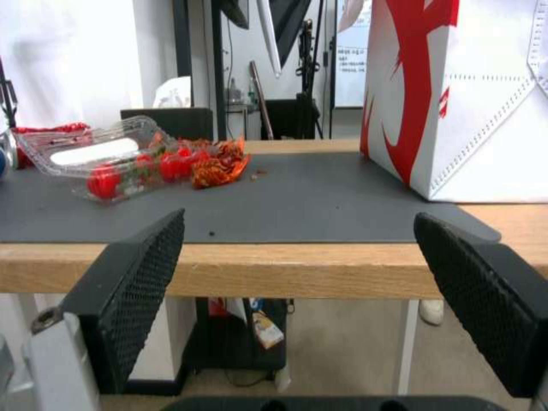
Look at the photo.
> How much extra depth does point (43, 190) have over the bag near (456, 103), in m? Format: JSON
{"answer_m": 0.108}
